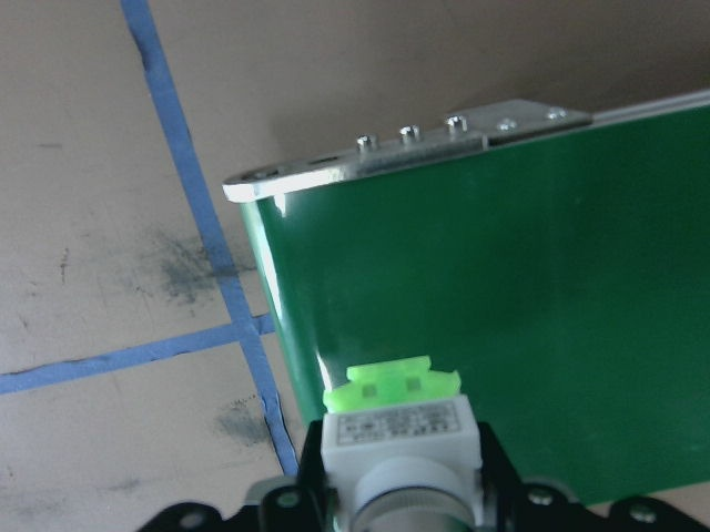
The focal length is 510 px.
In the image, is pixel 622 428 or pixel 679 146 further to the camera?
pixel 622 428

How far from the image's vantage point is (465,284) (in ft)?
0.563

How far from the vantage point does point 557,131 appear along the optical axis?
6.16 inches

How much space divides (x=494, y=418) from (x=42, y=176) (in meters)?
0.212

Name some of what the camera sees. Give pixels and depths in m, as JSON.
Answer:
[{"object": "button", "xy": [396, 436], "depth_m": 0.123}]

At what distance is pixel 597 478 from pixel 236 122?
206 mm

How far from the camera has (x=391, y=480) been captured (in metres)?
0.118

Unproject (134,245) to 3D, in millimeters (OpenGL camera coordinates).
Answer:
(-103, 8, -234)

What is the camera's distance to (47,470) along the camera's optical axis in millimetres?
274

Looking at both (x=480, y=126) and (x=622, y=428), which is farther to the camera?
(x=622, y=428)

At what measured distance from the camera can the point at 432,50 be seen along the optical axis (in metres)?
0.211

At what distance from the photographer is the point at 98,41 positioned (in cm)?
20.4

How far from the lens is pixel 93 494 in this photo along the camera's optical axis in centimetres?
28.2

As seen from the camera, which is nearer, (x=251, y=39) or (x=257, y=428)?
(x=251, y=39)

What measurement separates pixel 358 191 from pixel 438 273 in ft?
0.126

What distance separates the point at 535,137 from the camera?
0.156 m

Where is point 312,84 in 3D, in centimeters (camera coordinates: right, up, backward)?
(-2.0, 7.4, -21.4)

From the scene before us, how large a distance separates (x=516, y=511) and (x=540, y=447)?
9.7cm
